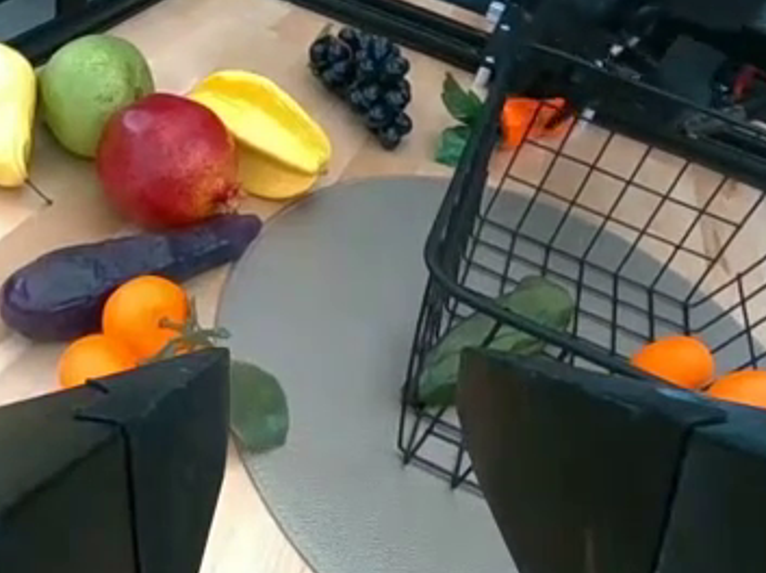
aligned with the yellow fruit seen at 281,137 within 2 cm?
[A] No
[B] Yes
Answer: A
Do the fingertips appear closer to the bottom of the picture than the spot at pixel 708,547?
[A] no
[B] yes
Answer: A
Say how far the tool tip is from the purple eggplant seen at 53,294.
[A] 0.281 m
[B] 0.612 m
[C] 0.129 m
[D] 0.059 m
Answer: A
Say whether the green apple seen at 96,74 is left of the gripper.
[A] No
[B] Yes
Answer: B
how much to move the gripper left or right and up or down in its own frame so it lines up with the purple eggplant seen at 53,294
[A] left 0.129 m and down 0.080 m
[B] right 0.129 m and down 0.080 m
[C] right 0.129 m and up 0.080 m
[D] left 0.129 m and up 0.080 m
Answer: A
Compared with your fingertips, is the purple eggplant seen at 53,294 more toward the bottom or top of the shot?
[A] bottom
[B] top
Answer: B
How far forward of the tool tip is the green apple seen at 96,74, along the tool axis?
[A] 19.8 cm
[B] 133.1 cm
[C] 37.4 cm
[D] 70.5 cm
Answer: C
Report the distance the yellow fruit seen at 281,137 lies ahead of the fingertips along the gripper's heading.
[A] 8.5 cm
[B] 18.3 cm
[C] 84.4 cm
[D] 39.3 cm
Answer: D
